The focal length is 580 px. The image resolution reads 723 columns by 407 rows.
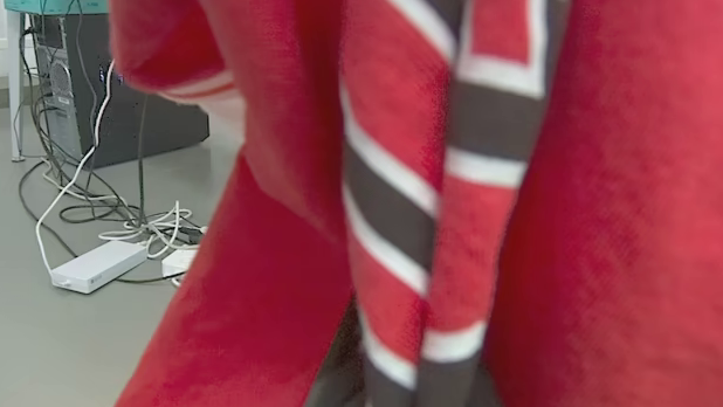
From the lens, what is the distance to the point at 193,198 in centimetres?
175.5

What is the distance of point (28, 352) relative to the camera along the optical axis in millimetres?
1015

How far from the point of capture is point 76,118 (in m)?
1.76

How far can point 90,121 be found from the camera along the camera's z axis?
1793 mm

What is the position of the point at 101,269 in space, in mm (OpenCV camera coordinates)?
(-554, 144, 1255)

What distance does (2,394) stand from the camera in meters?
0.91

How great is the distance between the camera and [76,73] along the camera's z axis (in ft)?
5.66

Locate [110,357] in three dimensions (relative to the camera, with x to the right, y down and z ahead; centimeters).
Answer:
(-43.7, 26.9, 101.1)

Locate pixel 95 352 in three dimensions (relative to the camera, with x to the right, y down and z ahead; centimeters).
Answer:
(-46.7, 26.3, 102.2)

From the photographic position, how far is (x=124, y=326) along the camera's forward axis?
3.610 ft

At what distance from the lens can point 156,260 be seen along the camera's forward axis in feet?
4.42

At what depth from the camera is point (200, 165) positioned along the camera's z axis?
2057mm
